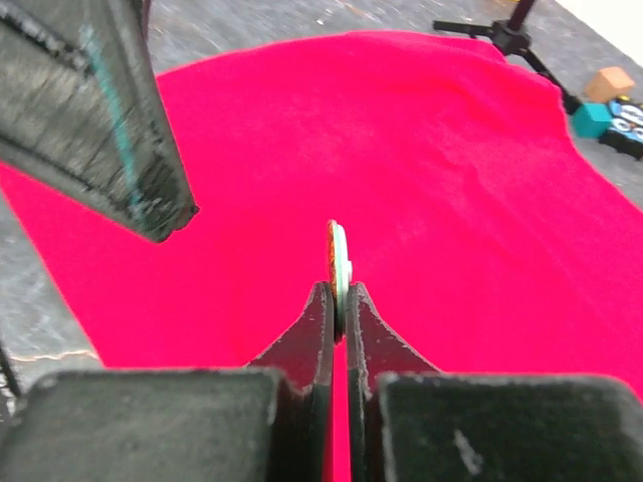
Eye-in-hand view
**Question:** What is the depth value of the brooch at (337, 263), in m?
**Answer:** approximately 0.148 metres

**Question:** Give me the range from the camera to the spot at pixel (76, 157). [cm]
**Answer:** approximately 8.9 centimetres

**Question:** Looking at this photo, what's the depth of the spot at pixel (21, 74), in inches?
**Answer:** approximately 3.3 inches

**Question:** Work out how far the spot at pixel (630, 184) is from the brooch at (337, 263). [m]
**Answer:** approximately 0.408 metres

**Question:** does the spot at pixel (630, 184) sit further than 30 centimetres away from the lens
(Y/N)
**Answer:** Y

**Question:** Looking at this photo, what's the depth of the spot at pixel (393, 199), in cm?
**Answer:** approximately 36.7 centimetres

